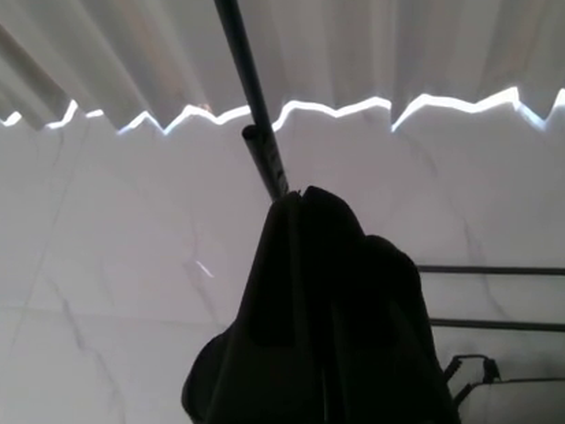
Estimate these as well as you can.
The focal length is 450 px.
Find the distance between the spot at pixel column 494, row 334 and the camera.
a: 3.6 ft b: 2.1 ft c: 0.7 ft d: 1.2 ft
-> a
Which is the far one, the spot at pixel column 556, row 6 or the spot at pixel column 59, row 160?
a: the spot at pixel column 59, row 160 b: the spot at pixel column 556, row 6
-> a
What's the depth to the spot at pixel column 289, row 99?
a: 2.5 ft b: 0.7 ft c: 1.3 ft d: 4.7 ft
-> d
Check whether the distance from the camera to the spot at pixel column 309, row 6 exceeds 1.6 ft.
a: No b: Yes
-> b
What depth would a depth sensor at the camera report for the spot at pixel column 126, row 205?
a: 4.7 ft b: 8.8 ft
-> a
How far does the spot at pixel column 420, row 188 lie from the point of view of this shot?
a: 4.2 ft b: 6.7 ft
-> a
